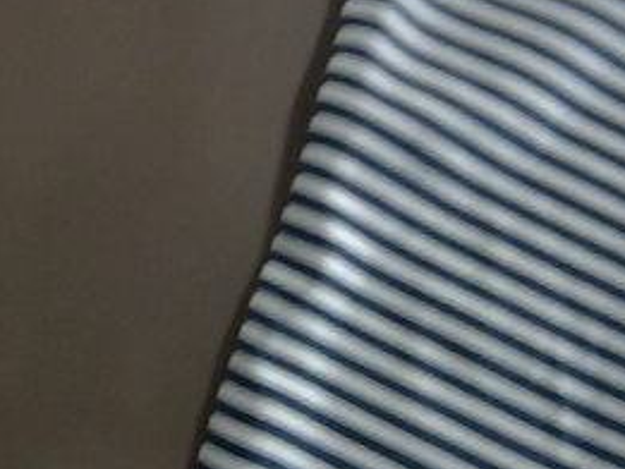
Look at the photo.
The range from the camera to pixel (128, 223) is 21.0 cm.
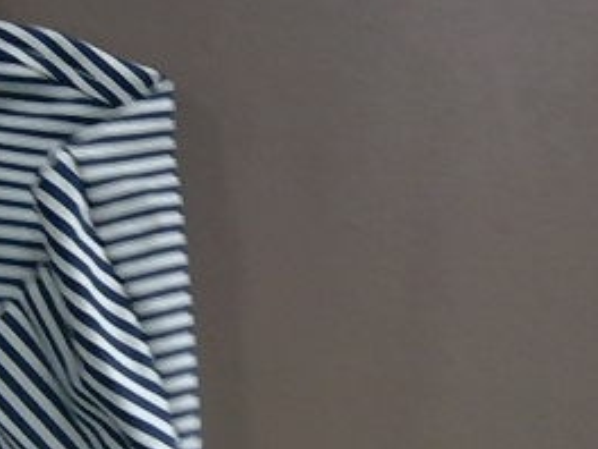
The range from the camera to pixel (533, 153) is 34.3 cm.
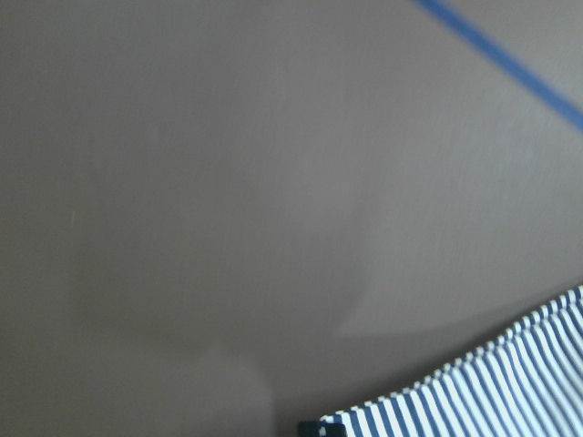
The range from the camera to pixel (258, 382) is 19.6 cm.
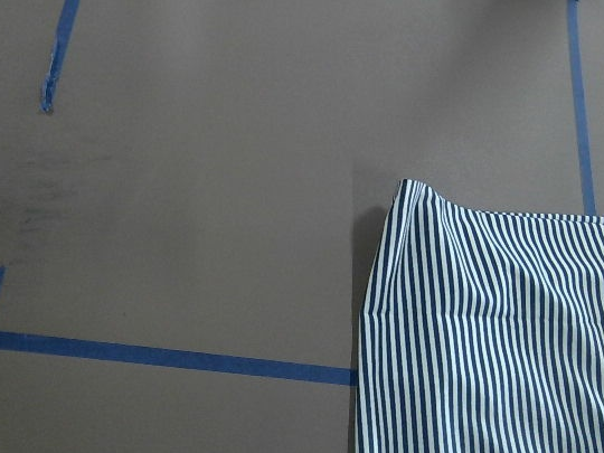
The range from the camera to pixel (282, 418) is 31.1 cm.
